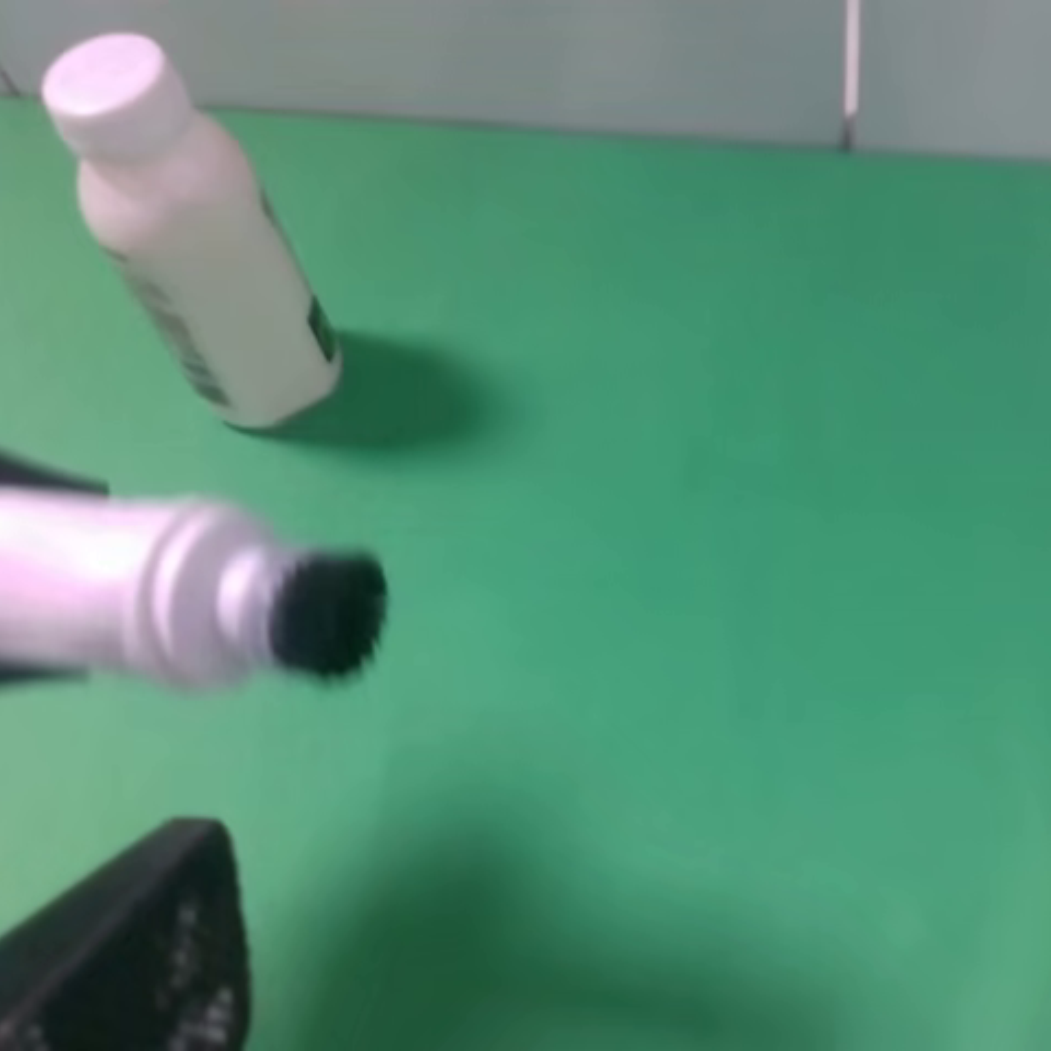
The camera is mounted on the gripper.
Can you estimate how wide the white bottle near (171, 195) actually is in inches? Leave out the unit.
2.1
Determine the length of the white bottle near (171, 195). Use inches. Leave out the unit.
5.9
What's the distance to the white bottle near (171, 195) from the camera position in inches? Leave out the unit.
16.5
